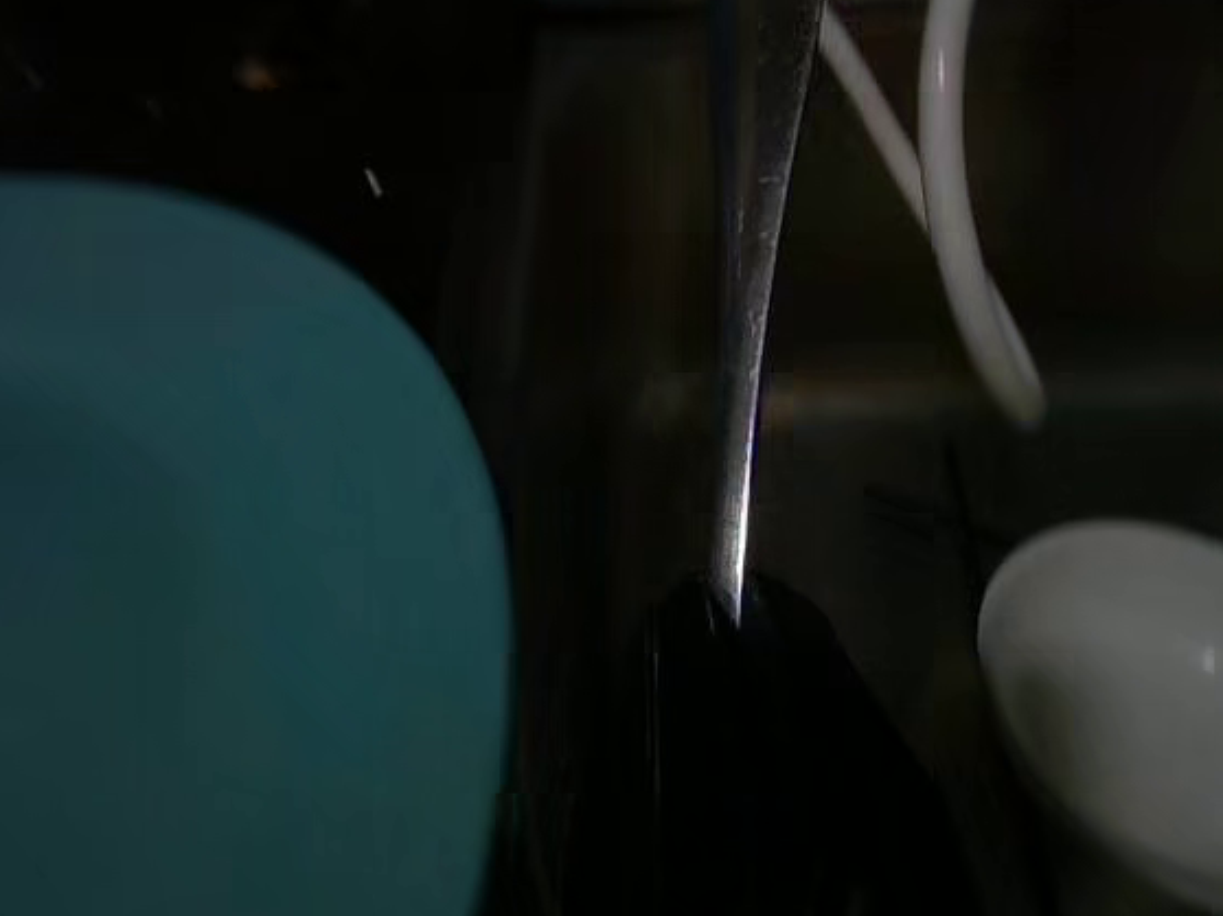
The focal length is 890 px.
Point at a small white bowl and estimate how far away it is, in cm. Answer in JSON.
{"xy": [1167, 708], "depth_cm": 33.7}
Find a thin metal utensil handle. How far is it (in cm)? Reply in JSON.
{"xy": [761, 237], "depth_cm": 9.6}
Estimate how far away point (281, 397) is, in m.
0.135
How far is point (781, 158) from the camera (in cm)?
9.8
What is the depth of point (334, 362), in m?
0.138
